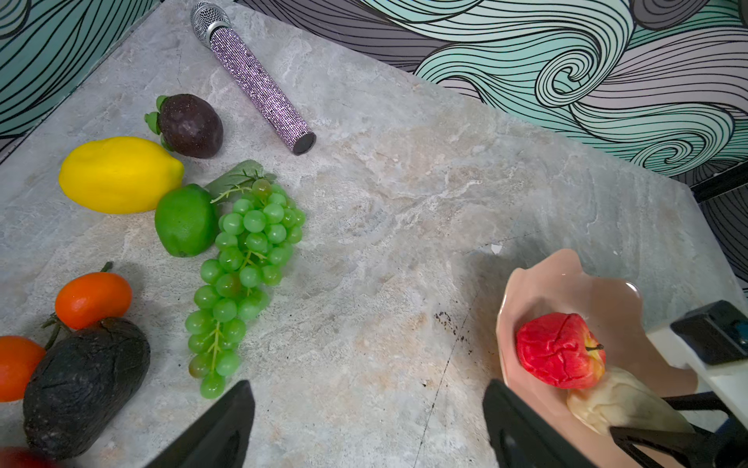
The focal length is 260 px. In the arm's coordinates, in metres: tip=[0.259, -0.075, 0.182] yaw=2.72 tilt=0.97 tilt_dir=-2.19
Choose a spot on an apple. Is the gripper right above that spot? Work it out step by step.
Apple: at (559, 350)
Going straight down, the gripper lands at: (315, 388)
Offset right in the image ≈ 0.228 m
Offset up in the image ≈ 0.029 m
Image right, in the arm's axes = (cos(yaw), sin(yaw)) = (cos(2.72), sin(2.72)) = (-0.912, 0.409)
Image up, in the arm's axes = (-sin(yaw), cos(yaw)) = (-0.409, -0.912)
Move = offset right · image right + offset up · image up = 0.228 · (-0.912, 0.409) + 0.029 · (-0.409, -0.912) = (-0.220, 0.067) m
New position = tip + move = (0.259, -0.075) + (-0.220, 0.067) = (0.039, -0.008) m
Distance to move = √((-0.220)² + 0.067²) = 0.230 m
Lined up (within 0.02 m)? 0.230 ≥ 0.02, so no
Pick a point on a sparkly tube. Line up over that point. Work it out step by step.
Sparkly tube: at (232, 52)
Going straight down, the gripper lands at: (315, 388)
Offset right in the image ≈ -0.140 m
Offset up in the image ≈ 0.360 m
Image right, in the arm's axes = (cos(yaw), sin(yaw)) = (cos(2.72), sin(2.72)) = (-0.912, 0.409)
Image up, in the arm's axes = (-sin(yaw), cos(yaw)) = (-0.409, -0.912)
Move = offset right · image right + offset up · image up = -0.140 · (-0.912, 0.409) + 0.360 · (-0.409, -0.912) = (-0.020, -0.386) m
New position = tip + move = (0.259, -0.075) + (-0.020, -0.386) = (0.239, -0.461) m
Distance to move = √((-0.020)² + (-0.386)²) = 0.387 m
Lined up before the move (within 0.02 m)? 0.387 ≥ 0.02, so no
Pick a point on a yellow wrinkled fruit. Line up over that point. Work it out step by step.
Yellow wrinkled fruit: at (118, 174)
Going straight down, the gripper lands at: (315, 388)
Offset right in the image ≈ -0.184 m
Offset up in the image ≈ 0.153 m
Image right, in the arm's axes = (cos(yaw), sin(yaw)) = (cos(2.72), sin(2.72)) = (-0.912, 0.409)
Image up, in the arm's axes = (-sin(yaw), cos(yaw)) = (-0.409, -0.912)
Move = offset right · image right + offset up · image up = -0.184 · (-0.912, 0.409) + 0.153 · (-0.409, -0.912) = (0.105, -0.215) m
New position = tip + move = (0.259, -0.075) + (0.105, -0.215) = (0.364, -0.290) m
Distance to move = √(0.105² + (-0.215)²) = 0.239 m
Lined up before the move (within 0.02 m)? 0.239 ≥ 0.02, so no
